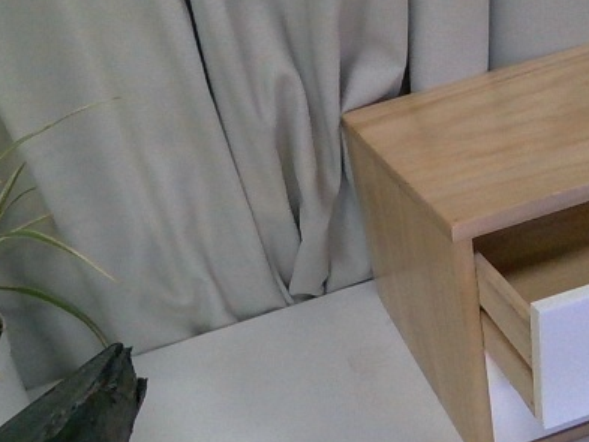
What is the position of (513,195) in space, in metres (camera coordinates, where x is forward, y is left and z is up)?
(0.336, -0.124, 0.014)

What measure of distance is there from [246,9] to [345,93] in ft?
0.376

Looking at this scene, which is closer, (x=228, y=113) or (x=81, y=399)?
(x=81, y=399)

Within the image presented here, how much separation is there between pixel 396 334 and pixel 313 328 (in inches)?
3.58

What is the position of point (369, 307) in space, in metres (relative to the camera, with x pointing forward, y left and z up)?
(0.634, -0.080, -0.093)

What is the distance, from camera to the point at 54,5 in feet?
1.625

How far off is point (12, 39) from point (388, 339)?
0.421 m

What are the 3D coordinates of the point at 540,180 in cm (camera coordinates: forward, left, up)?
(34.5, -14.4, 2.4)

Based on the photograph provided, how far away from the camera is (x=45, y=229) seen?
577 millimetres

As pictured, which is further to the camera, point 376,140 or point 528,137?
point 376,140

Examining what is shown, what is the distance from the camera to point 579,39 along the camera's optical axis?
570mm

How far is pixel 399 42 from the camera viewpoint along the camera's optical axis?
0.543 metres

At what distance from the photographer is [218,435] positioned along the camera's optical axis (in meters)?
0.520

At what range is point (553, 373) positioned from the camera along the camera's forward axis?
28.1 cm

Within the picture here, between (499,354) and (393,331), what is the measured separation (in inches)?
9.96

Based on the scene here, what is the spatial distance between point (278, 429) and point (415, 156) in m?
0.261

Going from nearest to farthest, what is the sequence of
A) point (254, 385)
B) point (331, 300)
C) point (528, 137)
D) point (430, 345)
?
point (528, 137)
point (430, 345)
point (254, 385)
point (331, 300)

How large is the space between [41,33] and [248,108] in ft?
0.580

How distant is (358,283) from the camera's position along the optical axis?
26.65 inches

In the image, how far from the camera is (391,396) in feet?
1.675

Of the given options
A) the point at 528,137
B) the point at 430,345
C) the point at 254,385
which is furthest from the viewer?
the point at 254,385

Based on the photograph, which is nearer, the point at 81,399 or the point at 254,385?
the point at 81,399

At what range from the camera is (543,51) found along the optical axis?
1.875 ft
